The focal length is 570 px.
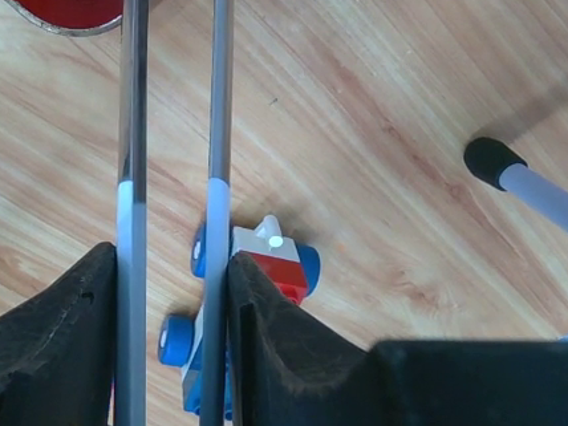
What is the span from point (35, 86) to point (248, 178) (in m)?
0.11

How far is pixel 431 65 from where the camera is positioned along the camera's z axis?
267 mm

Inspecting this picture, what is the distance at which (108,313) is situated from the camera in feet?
0.41

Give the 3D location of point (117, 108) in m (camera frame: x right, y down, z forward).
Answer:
(-0.075, -0.047, 0.247)

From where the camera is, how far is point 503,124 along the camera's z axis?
292 millimetres

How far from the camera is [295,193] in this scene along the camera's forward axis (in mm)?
291

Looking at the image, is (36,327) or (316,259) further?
(316,259)

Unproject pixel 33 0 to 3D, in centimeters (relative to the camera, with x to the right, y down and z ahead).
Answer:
(-9.6, -8.2, 20.4)

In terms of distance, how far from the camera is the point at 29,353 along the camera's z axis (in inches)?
3.02

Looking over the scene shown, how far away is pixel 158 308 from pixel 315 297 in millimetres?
89

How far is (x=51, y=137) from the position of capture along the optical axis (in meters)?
0.25

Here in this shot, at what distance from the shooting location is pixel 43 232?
0.28 meters

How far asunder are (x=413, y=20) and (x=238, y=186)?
109 mm

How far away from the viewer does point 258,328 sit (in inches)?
3.59

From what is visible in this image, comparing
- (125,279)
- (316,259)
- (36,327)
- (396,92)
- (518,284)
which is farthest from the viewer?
(518,284)

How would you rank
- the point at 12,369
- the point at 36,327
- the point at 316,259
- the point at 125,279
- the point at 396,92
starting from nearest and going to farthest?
1. the point at 12,369
2. the point at 36,327
3. the point at 125,279
4. the point at 396,92
5. the point at 316,259

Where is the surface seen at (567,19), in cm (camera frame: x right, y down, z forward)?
(12.3, -8.6, 26.7)

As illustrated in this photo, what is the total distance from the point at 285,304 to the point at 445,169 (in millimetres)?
216

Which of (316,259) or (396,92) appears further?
(316,259)

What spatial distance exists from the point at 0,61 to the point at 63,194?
70 millimetres

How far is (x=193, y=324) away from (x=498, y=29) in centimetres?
21.2

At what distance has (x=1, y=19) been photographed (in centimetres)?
21.5
